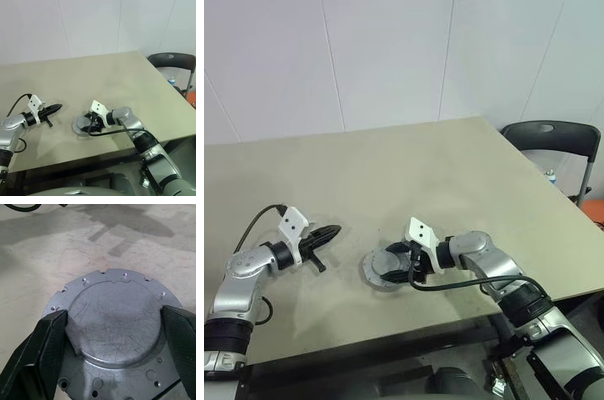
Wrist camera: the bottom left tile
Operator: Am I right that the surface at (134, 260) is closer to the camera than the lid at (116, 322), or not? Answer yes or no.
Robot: No
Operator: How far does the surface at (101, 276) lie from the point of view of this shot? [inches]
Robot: 4.7 in
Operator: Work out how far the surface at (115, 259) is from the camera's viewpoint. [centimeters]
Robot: 17.6 cm
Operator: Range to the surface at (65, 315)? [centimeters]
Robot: 9.7 cm
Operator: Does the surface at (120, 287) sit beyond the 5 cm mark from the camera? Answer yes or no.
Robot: Yes
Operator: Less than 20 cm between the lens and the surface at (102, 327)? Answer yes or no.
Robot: Yes
